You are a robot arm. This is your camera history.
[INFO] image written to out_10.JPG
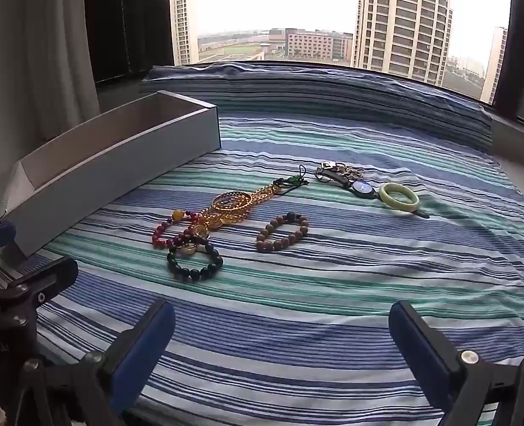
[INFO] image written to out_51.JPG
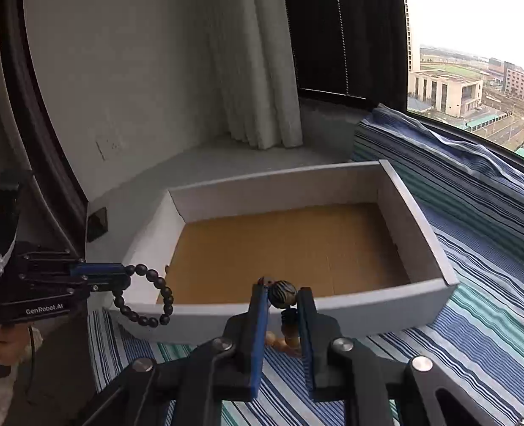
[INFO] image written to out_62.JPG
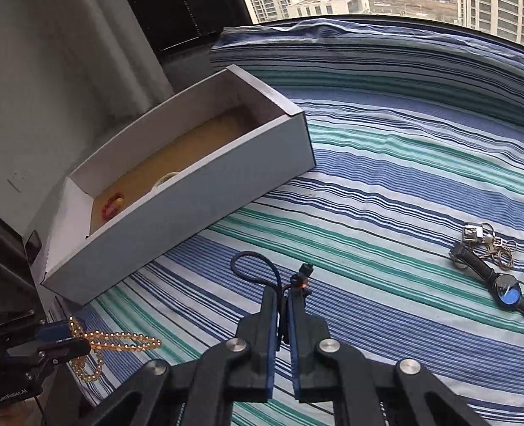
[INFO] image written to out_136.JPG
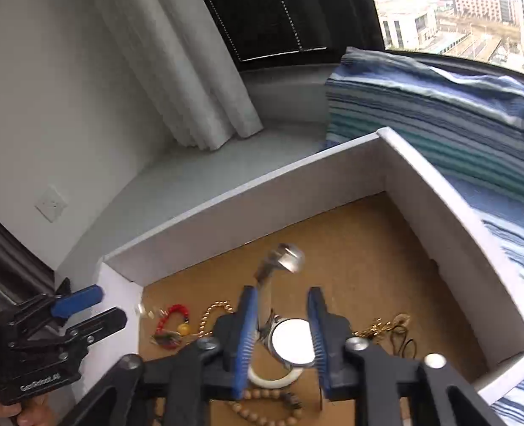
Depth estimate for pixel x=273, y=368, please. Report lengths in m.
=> 0.24
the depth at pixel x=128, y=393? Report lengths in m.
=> 0.05
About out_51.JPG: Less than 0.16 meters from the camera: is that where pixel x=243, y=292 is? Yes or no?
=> No.
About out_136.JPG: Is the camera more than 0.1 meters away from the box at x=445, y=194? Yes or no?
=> Yes.
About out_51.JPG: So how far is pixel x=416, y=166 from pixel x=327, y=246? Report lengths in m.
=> 0.28
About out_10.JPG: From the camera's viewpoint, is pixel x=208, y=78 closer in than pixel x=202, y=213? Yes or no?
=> No.
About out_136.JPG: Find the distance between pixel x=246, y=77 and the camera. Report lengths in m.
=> 0.63
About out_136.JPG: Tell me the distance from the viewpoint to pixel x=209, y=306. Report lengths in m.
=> 0.33
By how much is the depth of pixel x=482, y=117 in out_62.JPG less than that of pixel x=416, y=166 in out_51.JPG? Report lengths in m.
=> 0.17
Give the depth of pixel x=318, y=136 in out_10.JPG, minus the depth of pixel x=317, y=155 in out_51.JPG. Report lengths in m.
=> -0.16
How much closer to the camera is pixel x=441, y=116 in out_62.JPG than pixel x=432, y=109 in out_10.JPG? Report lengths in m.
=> 0.23
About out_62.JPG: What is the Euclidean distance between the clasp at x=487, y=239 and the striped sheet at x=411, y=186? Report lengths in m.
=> 0.12
